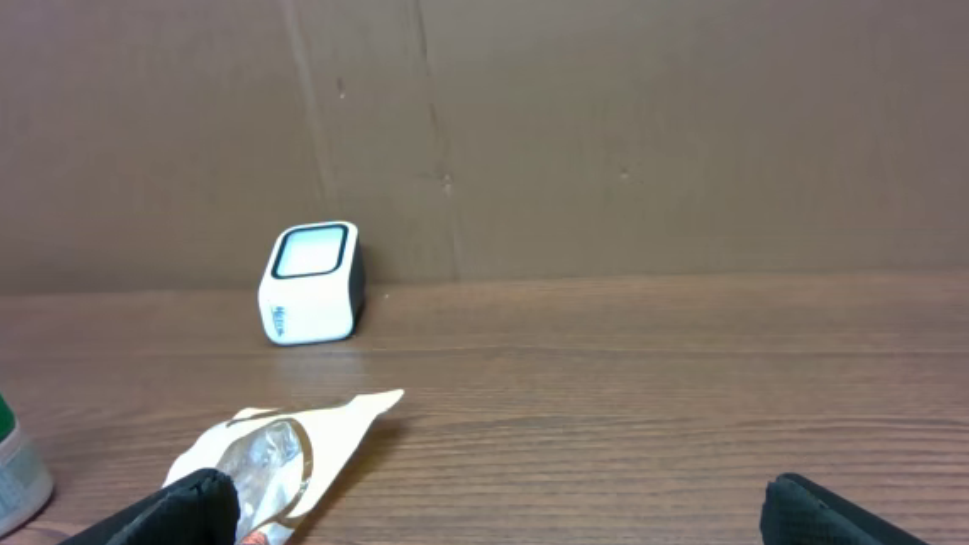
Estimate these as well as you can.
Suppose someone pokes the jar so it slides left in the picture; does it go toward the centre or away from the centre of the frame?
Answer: Away from the centre.
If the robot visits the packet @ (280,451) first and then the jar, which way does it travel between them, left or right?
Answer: Left.
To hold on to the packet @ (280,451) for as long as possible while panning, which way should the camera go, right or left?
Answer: Left.
